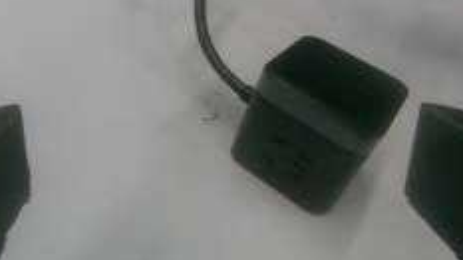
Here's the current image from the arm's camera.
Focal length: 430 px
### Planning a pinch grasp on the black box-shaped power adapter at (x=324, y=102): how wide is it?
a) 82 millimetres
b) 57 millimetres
b

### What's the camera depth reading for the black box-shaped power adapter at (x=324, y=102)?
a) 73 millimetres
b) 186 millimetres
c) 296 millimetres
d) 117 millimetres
b

